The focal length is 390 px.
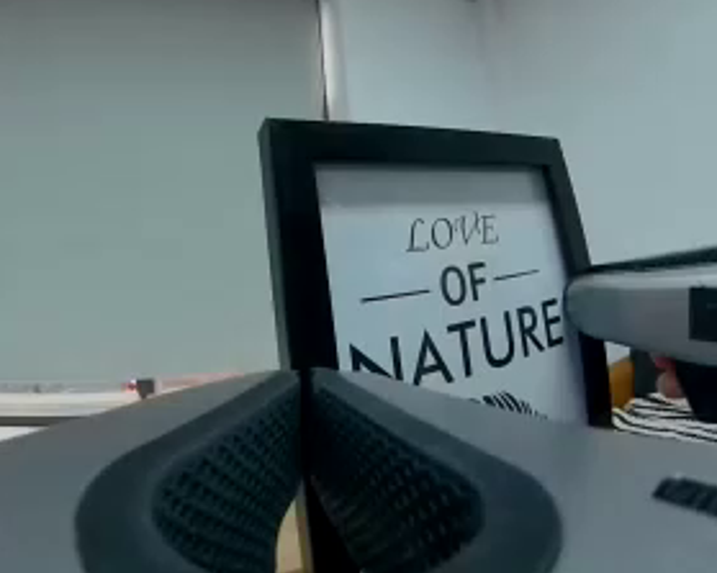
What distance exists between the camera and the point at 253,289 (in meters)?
2.005

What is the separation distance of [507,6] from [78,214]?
300.8cm

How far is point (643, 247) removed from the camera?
1.973 meters

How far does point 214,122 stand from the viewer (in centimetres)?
180.7

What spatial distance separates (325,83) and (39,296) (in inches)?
76.48

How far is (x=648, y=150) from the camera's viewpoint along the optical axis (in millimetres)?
1816

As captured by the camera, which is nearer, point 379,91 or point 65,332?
point 65,332

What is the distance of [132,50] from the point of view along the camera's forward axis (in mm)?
1540

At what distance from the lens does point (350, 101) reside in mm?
1939

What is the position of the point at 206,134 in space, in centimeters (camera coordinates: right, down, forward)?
(-78.5, -76.6, 179.6)

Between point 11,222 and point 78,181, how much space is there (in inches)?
15.08

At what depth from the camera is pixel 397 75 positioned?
207.7cm

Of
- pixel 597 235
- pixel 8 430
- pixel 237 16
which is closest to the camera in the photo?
pixel 8 430

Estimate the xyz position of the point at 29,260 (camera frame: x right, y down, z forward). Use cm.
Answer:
(-151.7, -3.7, 145.5)

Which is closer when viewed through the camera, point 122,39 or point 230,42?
point 122,39

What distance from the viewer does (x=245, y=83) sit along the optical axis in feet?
6.103

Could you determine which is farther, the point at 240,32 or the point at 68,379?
the point at 240,32

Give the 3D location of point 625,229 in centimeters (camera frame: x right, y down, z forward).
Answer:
(152.8, -24.9, 203.0)

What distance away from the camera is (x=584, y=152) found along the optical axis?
211.4 cm

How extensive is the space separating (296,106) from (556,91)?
1.650 meters

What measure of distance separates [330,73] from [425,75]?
2.023ft

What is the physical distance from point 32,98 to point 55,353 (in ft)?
4.127

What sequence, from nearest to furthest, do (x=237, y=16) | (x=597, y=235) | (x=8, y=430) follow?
(x=8, y=430) → (x=237, y=16) → (x=597, y=235)
